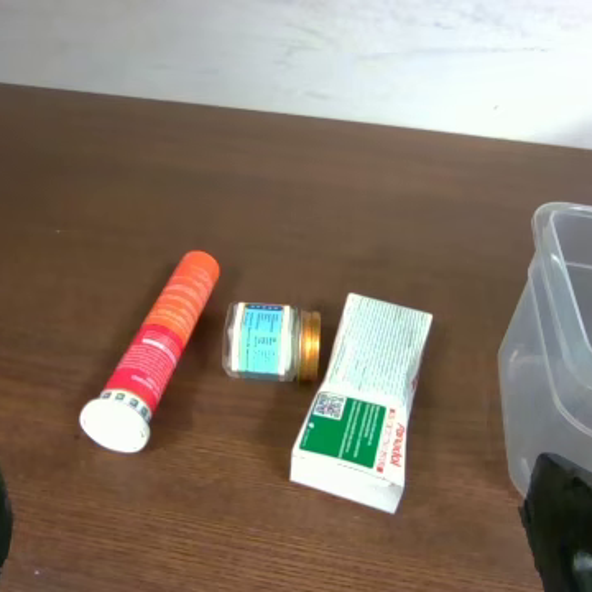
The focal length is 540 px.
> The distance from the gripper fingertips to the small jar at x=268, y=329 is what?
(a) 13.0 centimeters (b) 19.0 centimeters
b
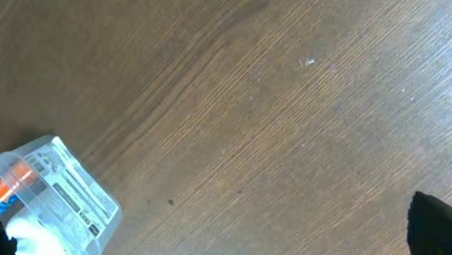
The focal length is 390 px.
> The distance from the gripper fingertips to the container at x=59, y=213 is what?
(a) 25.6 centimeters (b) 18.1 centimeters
a
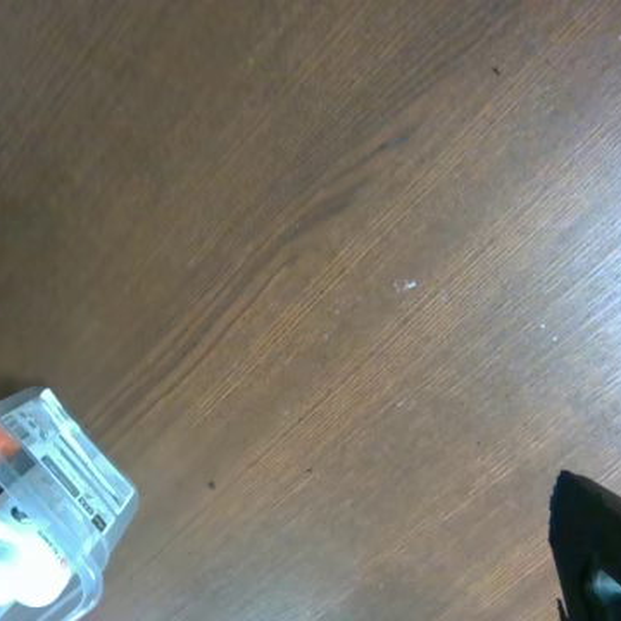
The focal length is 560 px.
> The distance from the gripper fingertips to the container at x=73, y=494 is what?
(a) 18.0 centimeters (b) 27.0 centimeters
b
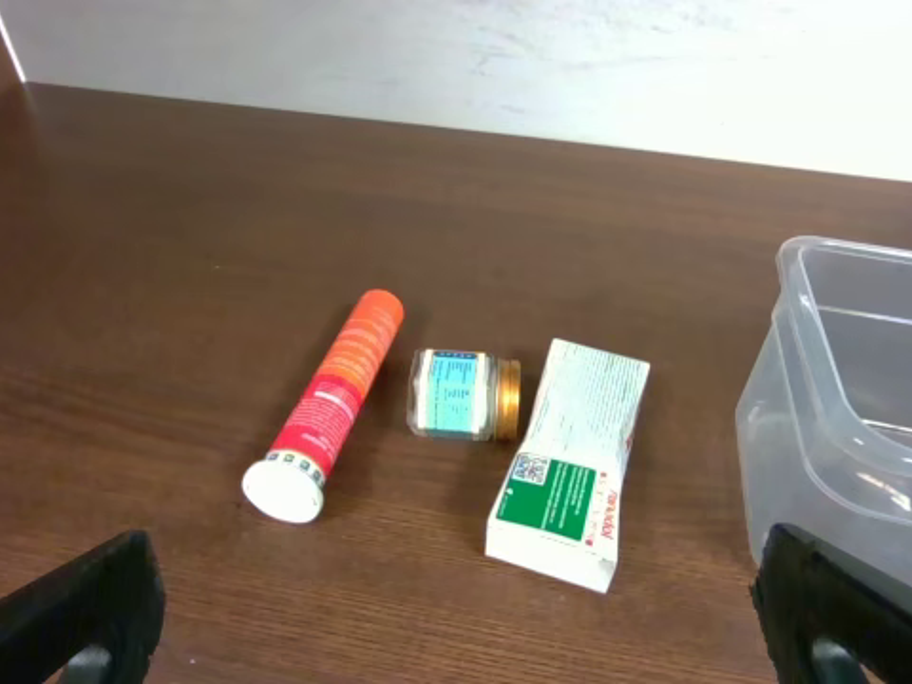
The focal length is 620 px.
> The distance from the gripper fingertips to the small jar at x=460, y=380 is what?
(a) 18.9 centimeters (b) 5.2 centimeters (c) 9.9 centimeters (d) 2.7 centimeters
a
